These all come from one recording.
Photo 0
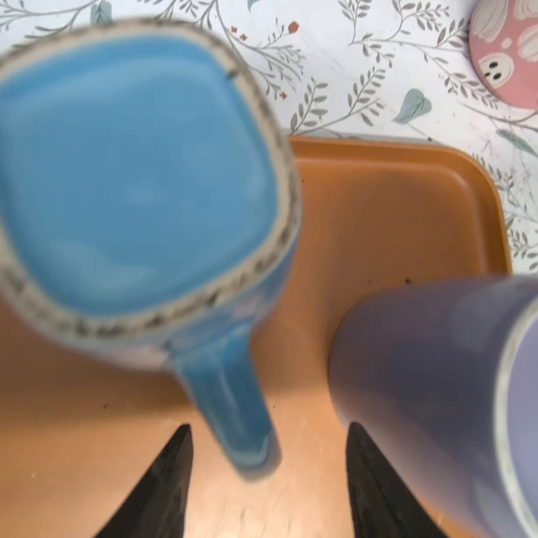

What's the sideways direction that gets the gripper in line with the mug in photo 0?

left

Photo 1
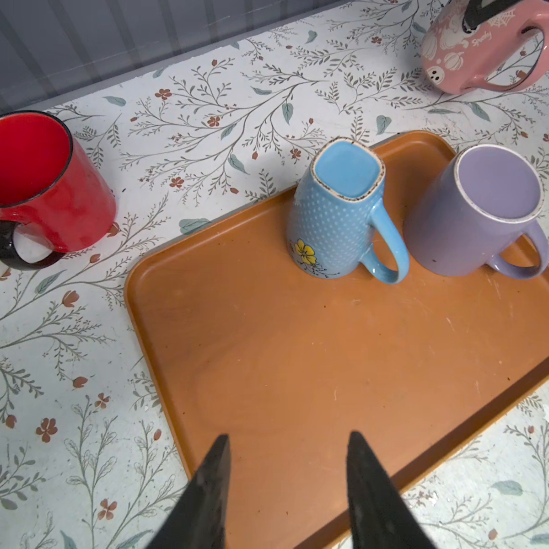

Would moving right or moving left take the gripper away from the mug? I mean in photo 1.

left

